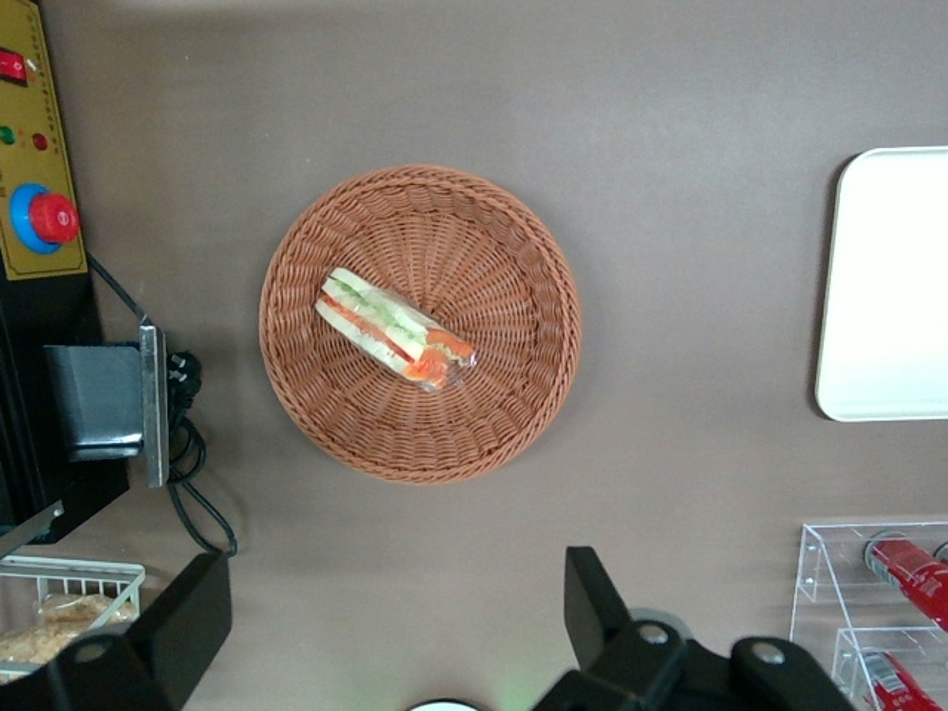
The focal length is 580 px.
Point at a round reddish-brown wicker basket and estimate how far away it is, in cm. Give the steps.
Location: (305, 394)
Opposite edges: (264, 359), (575, 290)
Apparent size = √((575 − 264)² + (359 − 290)²) = 319 px
True size ≈ 28.9 cm
Depth = focal length × true size / apparent size = 580 × 28.9 / 319 = 52.5 cm
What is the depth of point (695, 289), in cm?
56.2
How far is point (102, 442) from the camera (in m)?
0.534
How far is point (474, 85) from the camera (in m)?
0.521
